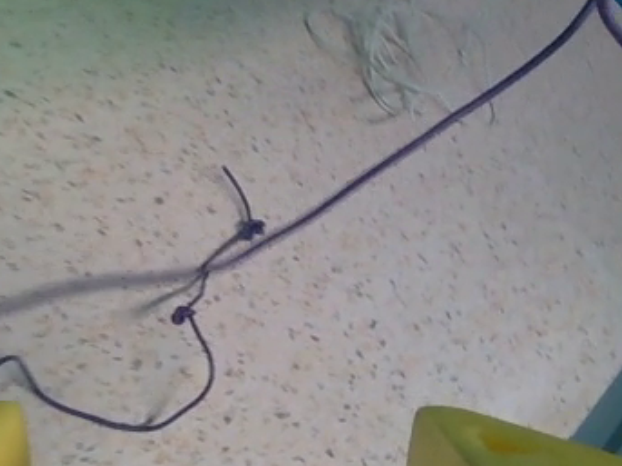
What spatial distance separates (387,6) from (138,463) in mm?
325

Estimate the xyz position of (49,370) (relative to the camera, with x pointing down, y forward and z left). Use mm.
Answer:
(47, 231, 88)

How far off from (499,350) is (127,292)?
191 millimetres

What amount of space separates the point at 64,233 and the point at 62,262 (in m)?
0.012

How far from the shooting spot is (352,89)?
1.282 feet

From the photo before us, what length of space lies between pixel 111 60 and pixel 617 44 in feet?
1.544

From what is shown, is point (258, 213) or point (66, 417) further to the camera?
point (258, 213)

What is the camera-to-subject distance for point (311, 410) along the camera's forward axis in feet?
0.934

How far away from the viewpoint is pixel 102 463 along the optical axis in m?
0.229

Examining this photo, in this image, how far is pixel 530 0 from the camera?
0.565m

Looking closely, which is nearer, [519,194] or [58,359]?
[58,359]

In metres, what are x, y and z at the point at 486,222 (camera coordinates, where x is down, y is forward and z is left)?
(-0.007, 0.403, -0.094)

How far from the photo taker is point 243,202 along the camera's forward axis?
31.1 cm

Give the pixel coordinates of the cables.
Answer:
(251, 229)

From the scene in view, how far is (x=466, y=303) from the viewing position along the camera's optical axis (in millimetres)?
364

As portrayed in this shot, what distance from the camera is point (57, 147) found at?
26.9cm

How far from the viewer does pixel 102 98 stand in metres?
0.292

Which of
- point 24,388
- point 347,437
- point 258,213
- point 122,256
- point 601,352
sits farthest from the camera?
point 601,352
